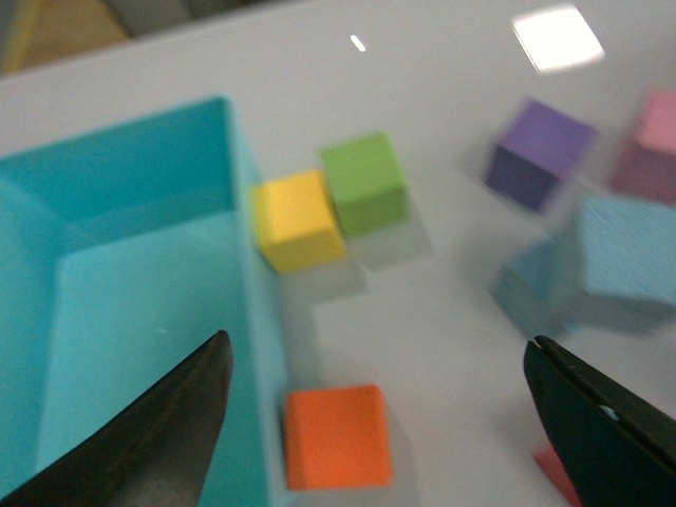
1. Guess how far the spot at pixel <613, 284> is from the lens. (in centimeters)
21.8 centimeters
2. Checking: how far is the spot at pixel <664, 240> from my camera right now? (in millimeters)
222 millimeters
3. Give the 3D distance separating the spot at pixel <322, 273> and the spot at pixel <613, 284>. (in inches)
8.5 inches
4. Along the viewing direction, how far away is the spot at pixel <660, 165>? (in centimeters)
32.5 centimeters
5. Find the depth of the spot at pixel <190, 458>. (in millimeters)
80 millimeters
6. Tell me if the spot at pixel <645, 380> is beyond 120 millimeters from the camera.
yes
